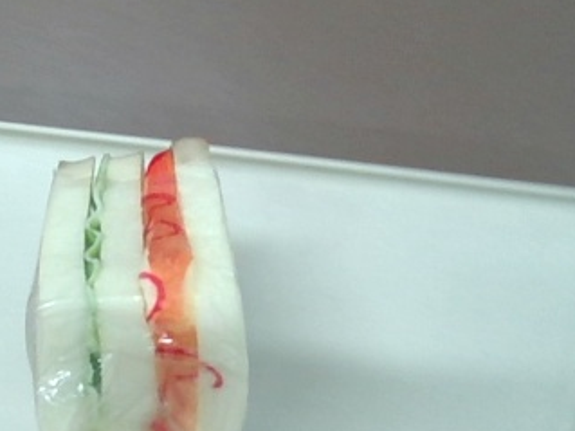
Which one's nearer, the point at (31, 253) or the point at (42, 258)? Answer: the point at (42, 258)
Which object has the greater depth, the point at (233, 294) or the point at (476, 399)? Answer: the point at (476, 399)
please estimate depth for the point at (264, 352) Answer: 35.1 centimeters
Along the viewing direction, how far away is the point at (202, 327)? Answer: 15.1 centimeters
Can you tell if the point at (83, 339) is more than 9 centimeters away from the camera? (Y/N) Answer: Y
Please determine how far apart the point at (233, 294) and the point at (83, 339) are. Answer: 3.5 centimeters
